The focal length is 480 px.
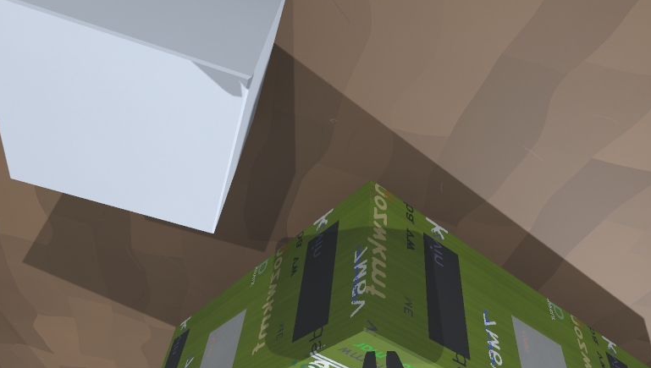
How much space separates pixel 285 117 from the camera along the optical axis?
0.179 metres

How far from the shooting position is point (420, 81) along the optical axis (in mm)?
162

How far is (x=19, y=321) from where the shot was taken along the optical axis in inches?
12.85

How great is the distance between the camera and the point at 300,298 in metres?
0.193

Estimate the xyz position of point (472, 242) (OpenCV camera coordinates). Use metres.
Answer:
(0.068, 0.027, 0.219)

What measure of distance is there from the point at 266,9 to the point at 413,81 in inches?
2.44

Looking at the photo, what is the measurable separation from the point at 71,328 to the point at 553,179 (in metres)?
0.314

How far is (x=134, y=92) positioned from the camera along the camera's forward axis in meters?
0.106

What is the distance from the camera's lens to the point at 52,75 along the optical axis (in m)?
0.105

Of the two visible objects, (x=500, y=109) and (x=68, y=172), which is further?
(x=500, y=109)

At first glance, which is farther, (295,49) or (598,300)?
(598,300)

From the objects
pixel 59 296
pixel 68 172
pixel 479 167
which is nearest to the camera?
pixel 68 172

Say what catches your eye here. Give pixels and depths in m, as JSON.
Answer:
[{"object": "block", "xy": [128, 84], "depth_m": 0.105}]

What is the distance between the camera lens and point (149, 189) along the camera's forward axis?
129 mm

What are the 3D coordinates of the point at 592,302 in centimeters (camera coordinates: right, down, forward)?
(13.6, 6.1, 24.3)

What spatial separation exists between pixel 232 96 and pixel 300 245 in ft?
0.407

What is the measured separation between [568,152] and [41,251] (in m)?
0.265

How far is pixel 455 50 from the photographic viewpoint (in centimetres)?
15.3
